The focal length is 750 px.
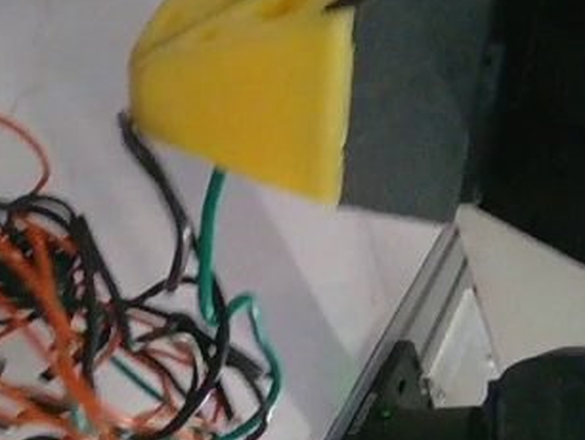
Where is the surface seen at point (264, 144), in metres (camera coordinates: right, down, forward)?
(-0.005, -0.013, 0.132)

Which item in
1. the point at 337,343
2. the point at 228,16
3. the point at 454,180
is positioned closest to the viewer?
the point at 228,16

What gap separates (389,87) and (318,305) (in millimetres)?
319

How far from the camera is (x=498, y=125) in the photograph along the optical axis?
16.1 centimetres

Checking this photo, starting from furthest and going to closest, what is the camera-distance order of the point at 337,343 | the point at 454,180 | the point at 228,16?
the point at 337,343 > the point at 454,180 > the point at 228,16

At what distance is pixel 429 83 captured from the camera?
14.0 cm

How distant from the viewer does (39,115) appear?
270 mm

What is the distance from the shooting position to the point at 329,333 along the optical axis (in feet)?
1.48

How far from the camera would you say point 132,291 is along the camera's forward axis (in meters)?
0.30

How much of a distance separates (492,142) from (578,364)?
0.926 feet

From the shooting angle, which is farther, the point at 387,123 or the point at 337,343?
the point at 337,343

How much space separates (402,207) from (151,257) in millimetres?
184

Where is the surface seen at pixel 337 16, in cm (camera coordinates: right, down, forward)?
(0.7, -3.2, 12.2)

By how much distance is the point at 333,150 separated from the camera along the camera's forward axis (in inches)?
5.18

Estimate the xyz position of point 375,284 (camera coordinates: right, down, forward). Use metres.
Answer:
(0.055, 0.044, 0.529)

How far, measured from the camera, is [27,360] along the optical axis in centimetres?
24.1

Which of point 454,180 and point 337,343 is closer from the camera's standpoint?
point 454,180

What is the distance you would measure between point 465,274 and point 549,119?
0.58 metres

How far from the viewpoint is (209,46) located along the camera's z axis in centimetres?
12.7

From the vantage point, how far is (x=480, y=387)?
0.69 metres

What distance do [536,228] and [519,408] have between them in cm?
26.4

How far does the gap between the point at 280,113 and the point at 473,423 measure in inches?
13.31
